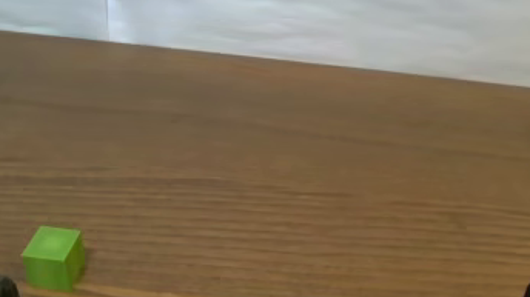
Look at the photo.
**Hey, how wide's the green cube in inches? Leave out the unit.**
1.3

